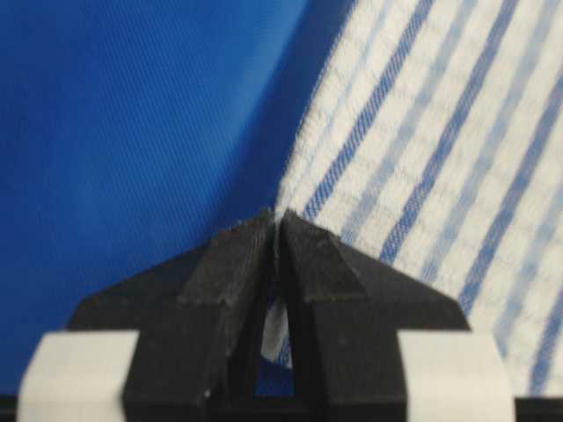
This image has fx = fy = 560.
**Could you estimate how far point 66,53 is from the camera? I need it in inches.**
7.5 inches

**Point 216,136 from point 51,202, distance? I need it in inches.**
2.2 inches

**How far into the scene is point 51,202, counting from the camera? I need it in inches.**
6.9 inches

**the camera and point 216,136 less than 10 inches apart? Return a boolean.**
true

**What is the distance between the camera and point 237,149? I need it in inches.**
7.0 inches

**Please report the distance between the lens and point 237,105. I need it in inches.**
7.2 inches

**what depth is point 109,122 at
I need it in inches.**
7.2 inches

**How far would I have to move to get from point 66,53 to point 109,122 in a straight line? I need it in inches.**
1.2 inches

